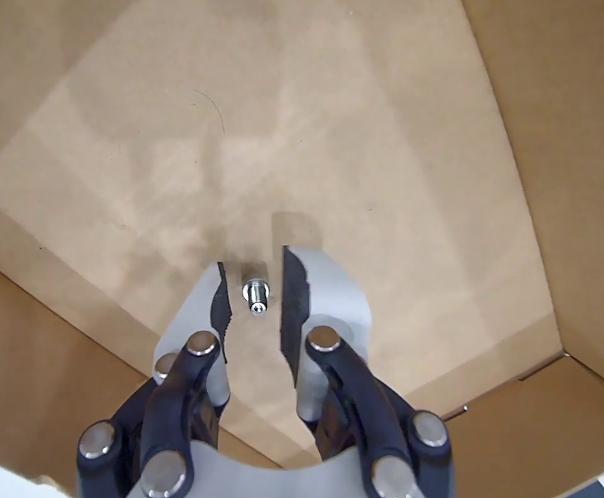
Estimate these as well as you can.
What's the straight distance from the surface at [235, 29] over to the small silver bolt located at [255, 295]?
95 mm
Depth-wise, the small silver bolt located at [255, 295] or the surface at [319, 320]: which comes first?
the surface at [319, 320]
So how far is the surface at [527, 21] from the surface at [469, 72]?
25 mm
Please determine whether the surface at [556, 74] is closer to the camera than the surface at [576, 235]. Write 1 for yes and 0 for no.
1
What distance separates the surface at [469, 72] from the camera?
116 mm
